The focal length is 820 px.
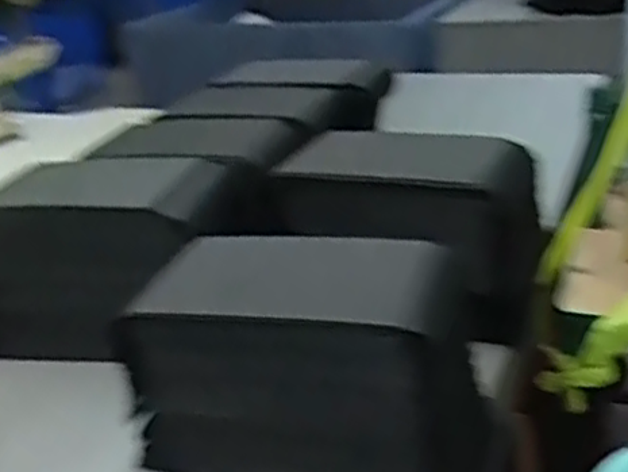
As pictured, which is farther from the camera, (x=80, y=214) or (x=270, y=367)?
(x=80, y=214)

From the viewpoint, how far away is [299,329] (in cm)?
60.9

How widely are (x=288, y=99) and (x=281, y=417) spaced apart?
2.185 ft

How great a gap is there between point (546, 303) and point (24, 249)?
55.4 centimetres

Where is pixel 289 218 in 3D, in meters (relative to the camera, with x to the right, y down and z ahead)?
(-0.026, -0.019, 0.873)

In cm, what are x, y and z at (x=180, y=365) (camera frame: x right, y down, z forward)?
(-10.7, 10.4, 65.3)

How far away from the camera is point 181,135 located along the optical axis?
44.71 inches

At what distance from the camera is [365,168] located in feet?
3.217

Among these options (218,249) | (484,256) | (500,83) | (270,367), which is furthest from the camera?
(500,83)

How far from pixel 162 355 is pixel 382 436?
186mm

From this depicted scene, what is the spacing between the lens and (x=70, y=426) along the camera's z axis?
2.409 feet

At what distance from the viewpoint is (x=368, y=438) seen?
2.083 feet

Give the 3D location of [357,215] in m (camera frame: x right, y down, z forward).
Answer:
(0.045, -0.021, 0.852)

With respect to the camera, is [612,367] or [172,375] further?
[612,367]

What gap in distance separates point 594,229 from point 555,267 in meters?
0.147

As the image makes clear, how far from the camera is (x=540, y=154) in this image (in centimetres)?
196.6

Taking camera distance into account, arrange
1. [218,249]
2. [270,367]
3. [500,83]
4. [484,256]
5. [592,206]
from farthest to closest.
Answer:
[500,83] > [592,206] > [484,256] > [218,249] > [270,367]

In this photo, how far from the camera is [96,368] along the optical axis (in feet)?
2.638

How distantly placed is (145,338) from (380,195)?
29.1 cm

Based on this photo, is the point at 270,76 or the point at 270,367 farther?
the point at 270,76

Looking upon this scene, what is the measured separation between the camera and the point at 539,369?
0.910m

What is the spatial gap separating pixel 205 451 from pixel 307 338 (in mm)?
154

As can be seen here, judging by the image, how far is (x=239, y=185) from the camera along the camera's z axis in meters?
0.886
